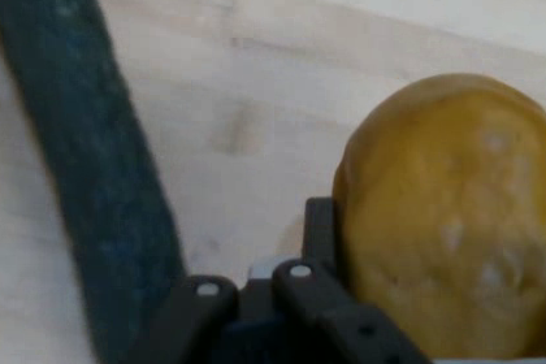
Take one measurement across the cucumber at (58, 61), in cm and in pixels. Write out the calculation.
Real span ≈ 3.4 cm
Edge pixels: (14, 77), (110, 44)
Span in pixels = sqrt((110 - 14)^2 + (77 - 44)^2) = 102 px
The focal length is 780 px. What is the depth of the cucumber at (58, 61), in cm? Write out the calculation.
Depth = focal length * real span / span in pixels = 780 * 3.4 / 102 = 26.0 cm
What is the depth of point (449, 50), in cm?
30.9
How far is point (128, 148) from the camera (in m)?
0.262
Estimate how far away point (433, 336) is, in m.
0.145
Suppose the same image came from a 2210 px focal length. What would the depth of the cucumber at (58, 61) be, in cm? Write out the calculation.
Depth = focal length * real span / span in pixels = 2210 * 3.4 / 102 = 73.7 cm
